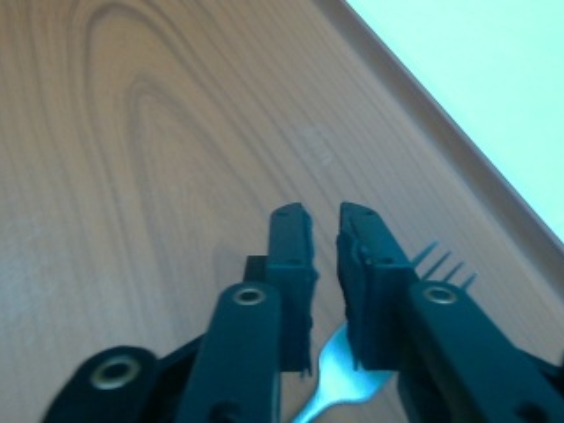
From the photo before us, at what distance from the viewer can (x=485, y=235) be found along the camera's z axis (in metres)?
0.161

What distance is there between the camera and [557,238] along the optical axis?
148mm

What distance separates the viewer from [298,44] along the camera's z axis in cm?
21.2

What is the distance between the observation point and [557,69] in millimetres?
208

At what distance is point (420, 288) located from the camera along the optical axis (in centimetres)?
7.2

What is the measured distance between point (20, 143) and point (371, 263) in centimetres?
17.9

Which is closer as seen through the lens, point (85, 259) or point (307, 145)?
point (85, 259)

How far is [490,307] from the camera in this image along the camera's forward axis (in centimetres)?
14.7

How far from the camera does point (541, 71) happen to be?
20.7cm

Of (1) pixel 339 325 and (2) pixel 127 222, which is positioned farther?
(2) pixel 127 222

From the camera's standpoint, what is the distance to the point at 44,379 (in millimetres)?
135

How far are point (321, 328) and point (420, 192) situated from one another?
7.6cm

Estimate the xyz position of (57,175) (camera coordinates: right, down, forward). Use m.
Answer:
(-0.101, -0.016, 0.172)

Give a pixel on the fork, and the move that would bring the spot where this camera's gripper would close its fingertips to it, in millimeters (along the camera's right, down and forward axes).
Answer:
(337, 392), offset (9, 55, 18)

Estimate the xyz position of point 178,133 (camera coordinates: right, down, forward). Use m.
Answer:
(-0.049, -0.038, 0.184)

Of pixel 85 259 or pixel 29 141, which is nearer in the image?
pixel 85 259

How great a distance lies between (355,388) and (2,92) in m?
0.215

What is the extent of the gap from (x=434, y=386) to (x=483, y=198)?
129 millimetres
